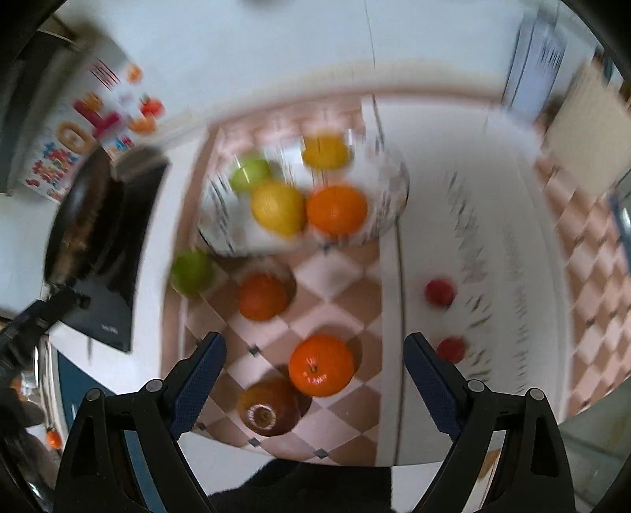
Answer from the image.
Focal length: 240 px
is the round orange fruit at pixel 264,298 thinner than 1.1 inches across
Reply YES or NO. NO
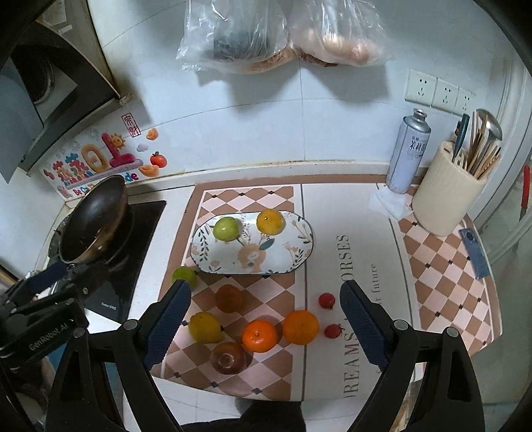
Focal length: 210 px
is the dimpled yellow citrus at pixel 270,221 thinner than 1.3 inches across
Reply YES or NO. NO
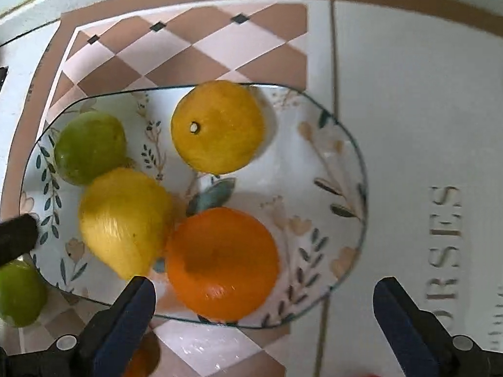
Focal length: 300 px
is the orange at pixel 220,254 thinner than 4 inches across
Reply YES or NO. YES
